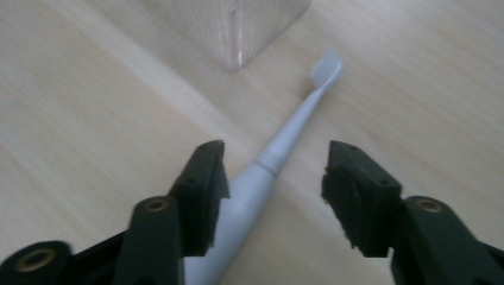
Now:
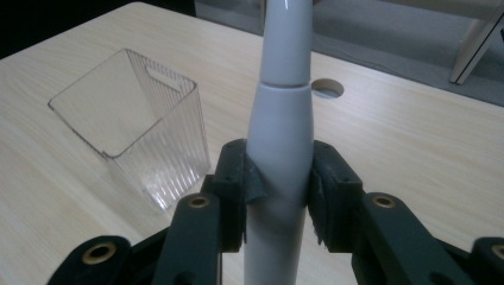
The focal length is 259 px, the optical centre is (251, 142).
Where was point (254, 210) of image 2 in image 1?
moved
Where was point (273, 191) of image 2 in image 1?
moved
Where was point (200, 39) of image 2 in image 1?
out of view
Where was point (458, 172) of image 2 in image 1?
out of view
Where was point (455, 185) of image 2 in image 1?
out of view
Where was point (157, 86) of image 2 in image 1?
out of view
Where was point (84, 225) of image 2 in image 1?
[111, 73]
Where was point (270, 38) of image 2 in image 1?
moved
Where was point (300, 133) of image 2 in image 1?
moved
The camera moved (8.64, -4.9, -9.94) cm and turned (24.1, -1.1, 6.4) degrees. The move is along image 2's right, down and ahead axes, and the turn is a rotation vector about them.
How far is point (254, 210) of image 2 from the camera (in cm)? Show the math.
In image 1: it moved, so can't triangulate
Depth ≈ 9.3 cm
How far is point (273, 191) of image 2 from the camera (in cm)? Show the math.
In image 1: it moved, so can't triangulate
Depth ≈ 8.8 cm
